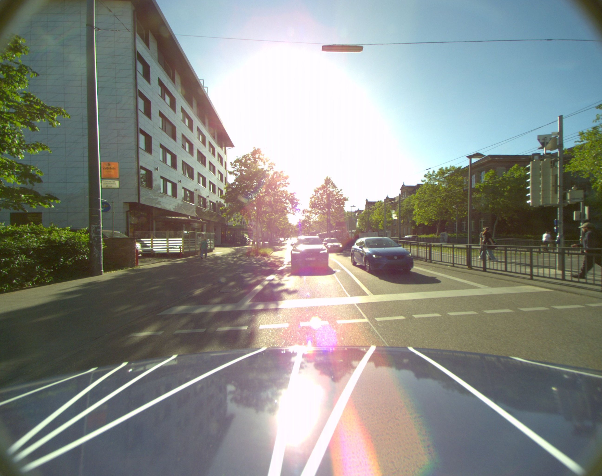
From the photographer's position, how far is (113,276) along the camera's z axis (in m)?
9.22

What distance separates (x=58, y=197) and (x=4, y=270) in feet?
45.6

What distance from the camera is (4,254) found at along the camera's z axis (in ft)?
20.8

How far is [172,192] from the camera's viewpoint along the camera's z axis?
25521 millimetres

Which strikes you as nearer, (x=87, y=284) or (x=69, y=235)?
(x=87, y=284)

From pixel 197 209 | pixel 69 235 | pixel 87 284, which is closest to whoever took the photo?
pixel 87 284

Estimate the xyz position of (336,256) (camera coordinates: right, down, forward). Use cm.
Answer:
(299, 136, 1820)

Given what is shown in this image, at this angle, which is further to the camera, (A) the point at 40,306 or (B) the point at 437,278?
(B) the point at 437,278

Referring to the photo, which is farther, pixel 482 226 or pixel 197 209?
pixel 482 226

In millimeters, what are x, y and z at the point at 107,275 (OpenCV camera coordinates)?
(-8726, 1572, 9464)

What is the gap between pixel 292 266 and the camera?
1266cm

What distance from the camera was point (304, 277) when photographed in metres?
8.87

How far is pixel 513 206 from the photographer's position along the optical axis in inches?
1058

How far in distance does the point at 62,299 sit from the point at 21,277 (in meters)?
2.32

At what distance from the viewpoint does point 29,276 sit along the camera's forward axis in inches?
273

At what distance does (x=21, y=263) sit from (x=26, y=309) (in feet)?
9.24

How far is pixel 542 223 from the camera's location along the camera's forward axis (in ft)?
112

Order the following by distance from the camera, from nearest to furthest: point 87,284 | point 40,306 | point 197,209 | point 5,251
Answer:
point 40,306
point 5,251
point 87,284
point 197,209

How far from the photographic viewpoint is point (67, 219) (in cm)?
1584

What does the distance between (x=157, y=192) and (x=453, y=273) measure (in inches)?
887

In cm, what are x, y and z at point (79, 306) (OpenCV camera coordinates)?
(-562, 167, 533)

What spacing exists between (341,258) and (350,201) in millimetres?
25285

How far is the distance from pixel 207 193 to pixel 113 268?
22.6 meters
